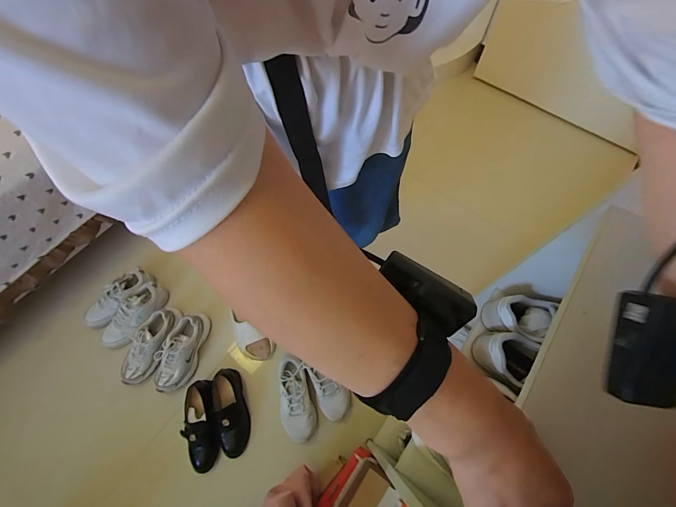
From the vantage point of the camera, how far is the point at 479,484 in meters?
0.22

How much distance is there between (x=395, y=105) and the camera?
0.41 m

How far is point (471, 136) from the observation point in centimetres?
136.4

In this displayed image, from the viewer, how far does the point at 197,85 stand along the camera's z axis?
0.12 metres

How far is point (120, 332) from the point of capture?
1.01 meters

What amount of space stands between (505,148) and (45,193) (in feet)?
5.00

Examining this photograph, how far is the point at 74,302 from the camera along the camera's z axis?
1.08 metres

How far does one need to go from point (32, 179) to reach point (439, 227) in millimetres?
1284

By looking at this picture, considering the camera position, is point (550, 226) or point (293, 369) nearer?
point (293, 369)

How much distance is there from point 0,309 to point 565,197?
178.6 cm

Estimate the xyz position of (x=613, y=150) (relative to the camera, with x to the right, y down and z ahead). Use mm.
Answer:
(890, -333, 1055)

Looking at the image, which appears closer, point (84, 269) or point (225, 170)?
point (225, 170)

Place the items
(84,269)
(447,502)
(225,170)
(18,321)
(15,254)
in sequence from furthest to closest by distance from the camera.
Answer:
1. (84,269)
2. (18,321)
3. (15,254)
4. (447,502)
5. (225,170)

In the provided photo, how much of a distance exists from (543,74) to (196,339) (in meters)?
1.56

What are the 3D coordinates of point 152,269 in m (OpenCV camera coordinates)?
(-0.622, 0.053, 1.093)

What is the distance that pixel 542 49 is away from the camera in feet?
4.04

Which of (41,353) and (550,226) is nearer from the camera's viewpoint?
(41,353)

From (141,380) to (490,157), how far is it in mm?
1478

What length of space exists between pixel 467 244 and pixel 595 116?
59.6 cm

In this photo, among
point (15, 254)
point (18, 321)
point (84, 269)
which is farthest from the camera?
point (84, 269)

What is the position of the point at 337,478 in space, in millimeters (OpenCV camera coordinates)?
(-2, 530, 767)

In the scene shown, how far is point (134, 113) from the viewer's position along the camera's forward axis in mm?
108

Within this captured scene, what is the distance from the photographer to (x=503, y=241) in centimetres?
121.4
